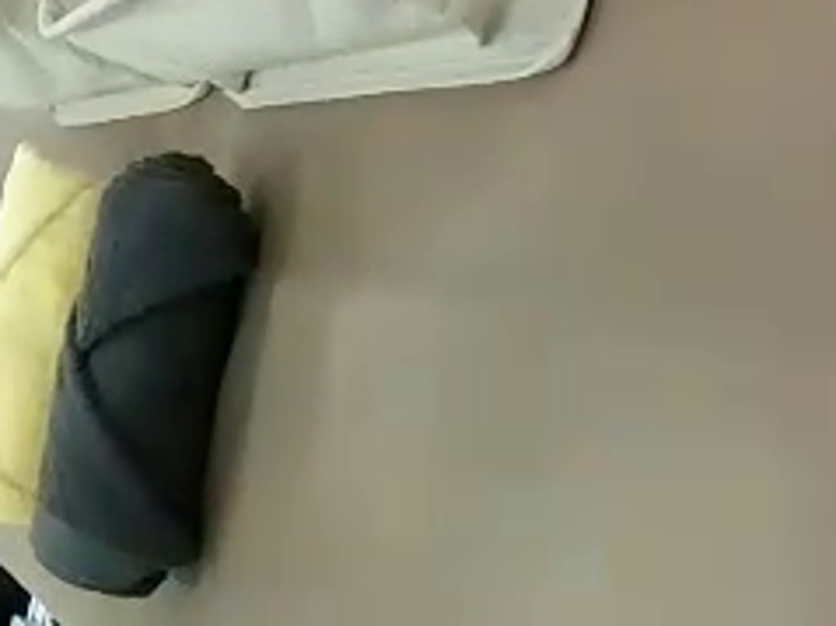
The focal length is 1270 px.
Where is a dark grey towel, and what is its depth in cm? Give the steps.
Position in the image: (173, 246)
Endpoints: (104, 592), (188, 160)
Size in pixels = sqrt((188 - 104)^2 + (592 - 160)^2) = 440 px
True size: about 20.7 cm
Distance = focal length * true size / size in pixels = 1270 * 20.7 / 440 = 59.7 cm
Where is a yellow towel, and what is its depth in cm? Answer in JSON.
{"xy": [50, 204], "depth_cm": 71.8}
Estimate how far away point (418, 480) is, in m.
0.475
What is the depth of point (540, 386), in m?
0.425
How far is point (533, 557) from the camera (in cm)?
41.5
